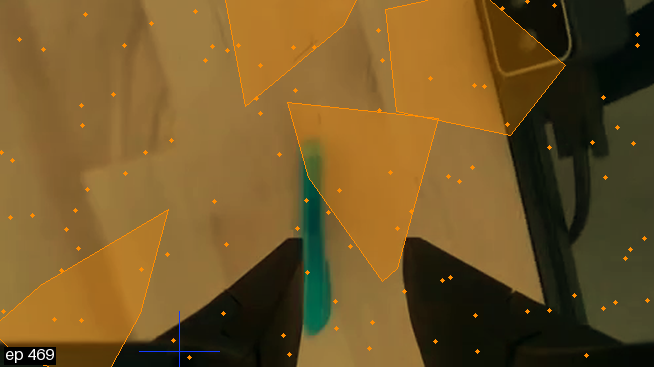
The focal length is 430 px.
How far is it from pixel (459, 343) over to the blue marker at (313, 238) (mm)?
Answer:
About 126mm, straight-line.
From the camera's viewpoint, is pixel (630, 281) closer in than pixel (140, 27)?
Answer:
nope
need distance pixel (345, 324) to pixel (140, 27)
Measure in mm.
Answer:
Estimated: 164mm.
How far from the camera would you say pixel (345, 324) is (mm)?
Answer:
Estimated at 206mm.
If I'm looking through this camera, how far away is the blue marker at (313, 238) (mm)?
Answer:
The camera is 196mm from the blue marker at (313, 238).
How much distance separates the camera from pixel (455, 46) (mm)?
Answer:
The depth is 206mm.
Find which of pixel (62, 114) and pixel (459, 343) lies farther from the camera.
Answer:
Pixel (62, 114), by depth.
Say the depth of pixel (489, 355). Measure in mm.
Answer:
That's 64mm.
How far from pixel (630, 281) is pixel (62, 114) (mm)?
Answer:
Around 312mm.
